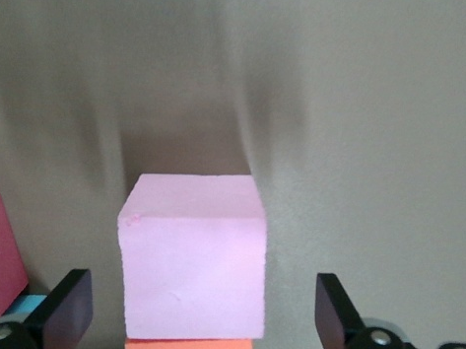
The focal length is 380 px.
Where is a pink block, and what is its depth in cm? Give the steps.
Position in the image: (191, 230)
Endpoints: (122, 256), (264, 256)
Size in pixels = 264 - 122 = 142 px
True size ~ 5.6 cm
Distance = focal length * true size / size in pixels = 380 * 5.6 / 142 = 15.0 cm
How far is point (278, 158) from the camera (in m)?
0.217
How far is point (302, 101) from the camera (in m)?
0.209
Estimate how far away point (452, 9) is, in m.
0.200
